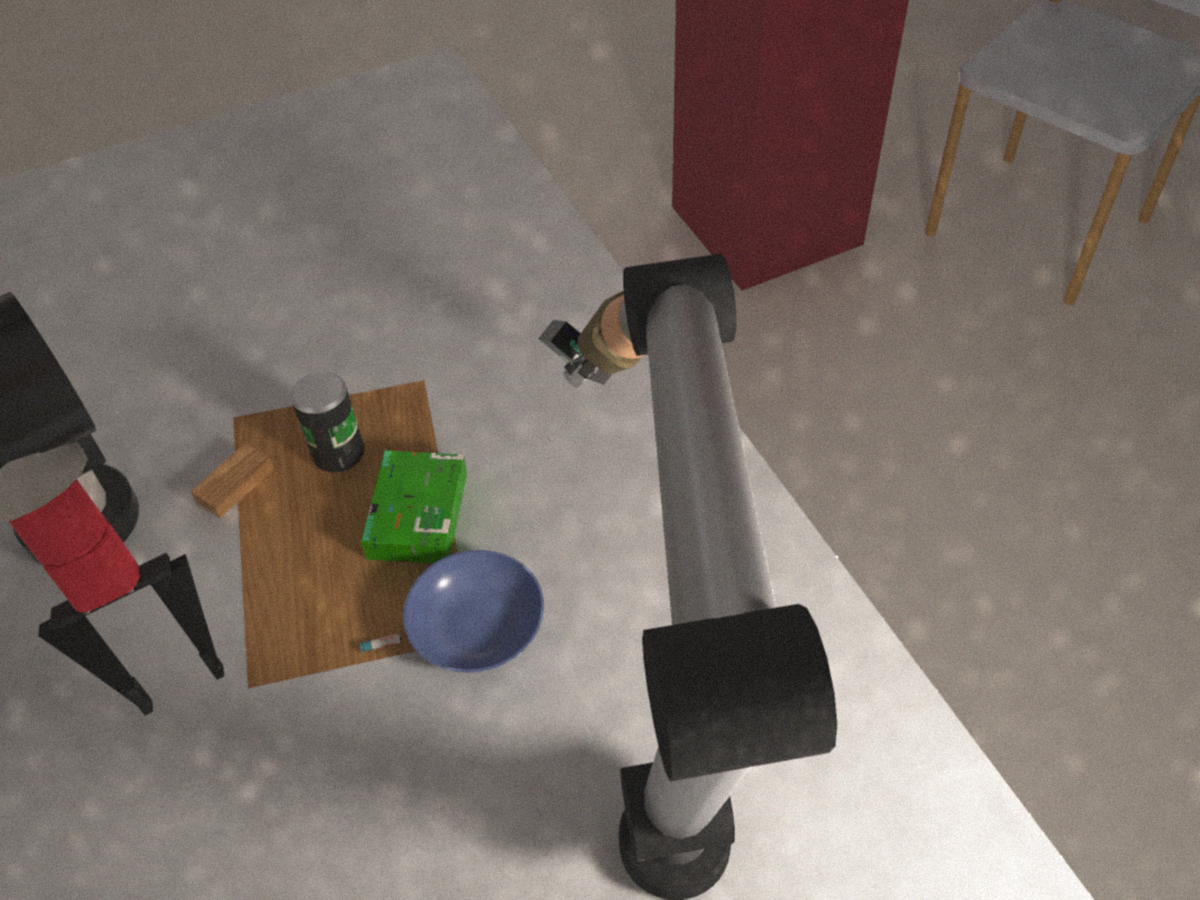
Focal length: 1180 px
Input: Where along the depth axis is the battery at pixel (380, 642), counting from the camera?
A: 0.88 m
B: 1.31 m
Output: B
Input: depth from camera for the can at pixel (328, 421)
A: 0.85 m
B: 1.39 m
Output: B
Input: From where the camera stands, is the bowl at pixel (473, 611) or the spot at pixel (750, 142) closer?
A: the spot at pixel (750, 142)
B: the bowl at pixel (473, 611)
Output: B
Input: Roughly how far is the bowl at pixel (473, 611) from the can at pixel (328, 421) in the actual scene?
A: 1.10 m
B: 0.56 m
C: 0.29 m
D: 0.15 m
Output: C
